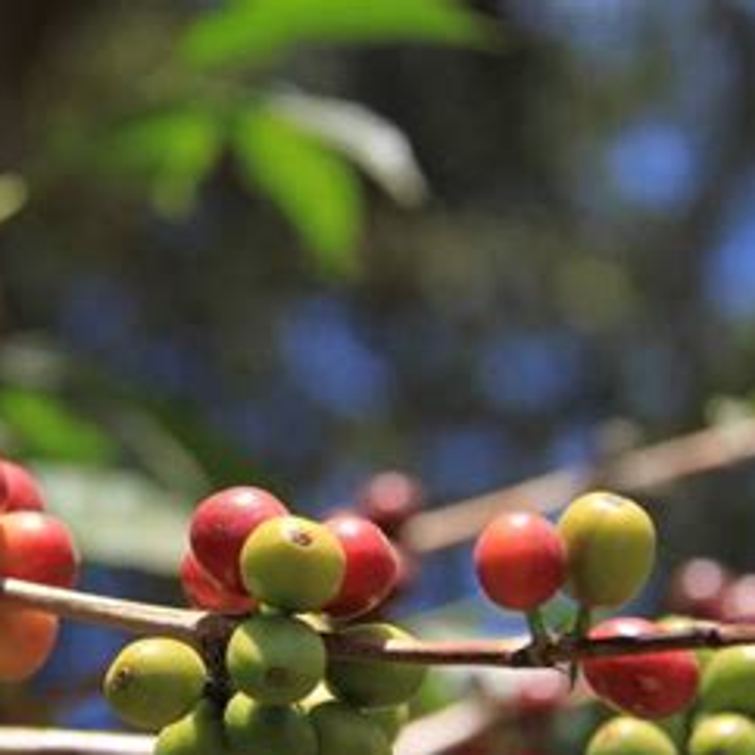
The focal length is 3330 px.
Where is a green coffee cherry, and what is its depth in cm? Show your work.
Location: (154, 681)
Opposite edges: (107, 700), (201, 666)
Size in the image = sqrt((201 - 107)^2 + (700 - 666)^2) = 100 px
Real size ≈ 1.3 cm
Distance from the camera = focal length * real size / size in the image = 3330 * 1.3 / 100 = 43.3 cm
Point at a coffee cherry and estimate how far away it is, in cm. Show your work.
Location: (606, 547)
Opposite edges: (603, 491), (609, 603)
Size in the image = sqrt((609 - 603)^2 + (603 - 491)^2) = 112 px
Real size ≈ 1.5 cm
Distance from the camera = focal length * real size / size in the image = 3330 * 1.5 / 112 = 44.6 cm
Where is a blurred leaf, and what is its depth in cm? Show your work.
Location: (304, 185)
Opposite edges: (248, 113), (354, 266)
Size in the image = sqrt((354 - 248)^2 + (266 - 113)^2) = 186 px
Real size ≈ 5.2 cm
Distance from the camera = focal length * real size / size in the image = 3330 * 5.2 / 186 = 93.1 cm
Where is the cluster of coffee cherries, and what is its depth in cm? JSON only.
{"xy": [279, 697], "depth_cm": 42.0}
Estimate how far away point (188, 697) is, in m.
0.431
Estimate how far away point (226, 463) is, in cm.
81.3
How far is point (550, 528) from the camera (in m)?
0.436
